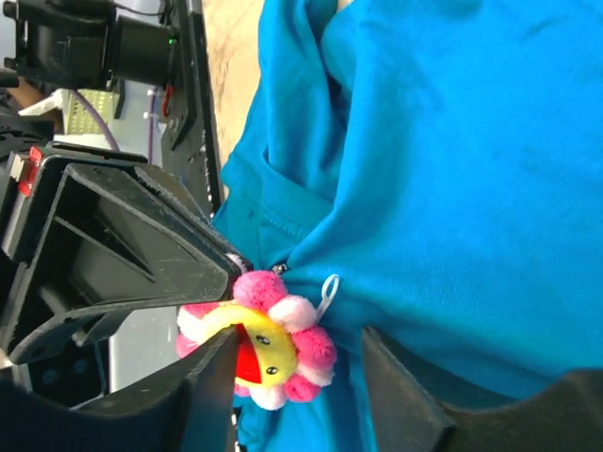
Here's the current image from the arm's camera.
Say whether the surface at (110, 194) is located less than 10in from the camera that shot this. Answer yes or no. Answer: yes
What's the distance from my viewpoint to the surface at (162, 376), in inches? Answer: roughly 3.7in
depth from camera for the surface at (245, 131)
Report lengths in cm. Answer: roughly 30.5cm
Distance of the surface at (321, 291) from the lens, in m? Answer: roughly 0.158m
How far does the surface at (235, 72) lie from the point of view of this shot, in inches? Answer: roughly 13.3in
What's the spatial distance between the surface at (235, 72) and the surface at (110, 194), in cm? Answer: roughly 21.4cm
